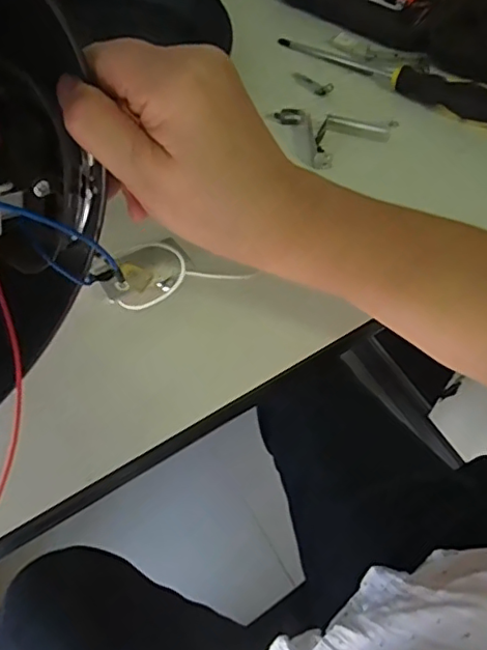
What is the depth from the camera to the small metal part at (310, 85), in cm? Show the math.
Opposite edges: (292, 76), (333, 90)
Actual size across the line of sight ≈ 3.8 cm
Apparent size = √((333 − 292)² + (90 − 76)²) = 43 px
Focal length ≈ 580 px
Depth = focal length × actual size / apparent size = 580 × 3.8 / 43 = 51.3 cm
